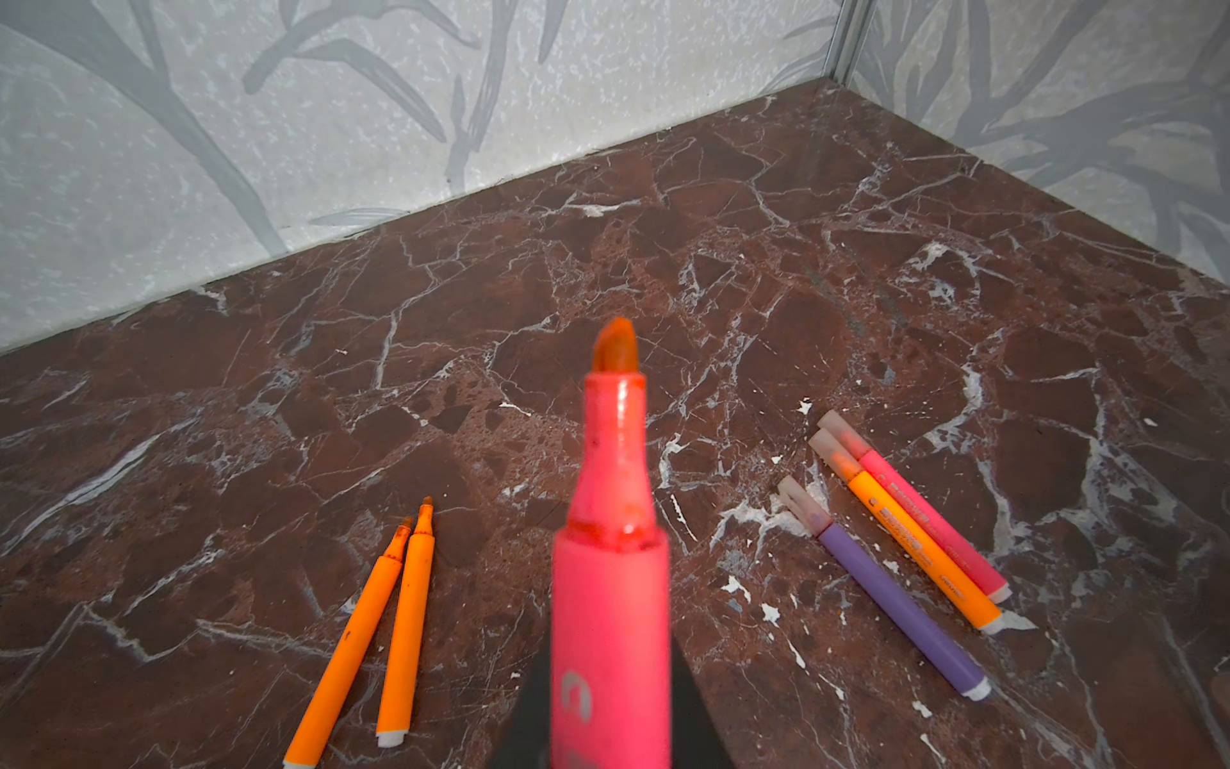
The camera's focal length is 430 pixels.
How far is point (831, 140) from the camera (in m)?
0.538
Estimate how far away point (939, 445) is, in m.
0.307
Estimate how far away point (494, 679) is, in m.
0.239
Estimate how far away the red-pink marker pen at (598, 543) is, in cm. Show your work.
Real size ≈ 1.4 cm
Endpoints: (554, 544), (668, 543)
Size in the image = √((668 - 554)² + (544 - 543)²) = 114 px
Distance from the camera = focal length × real size / size in the image = 430 × 1.4 / 114 = 5.3 cm
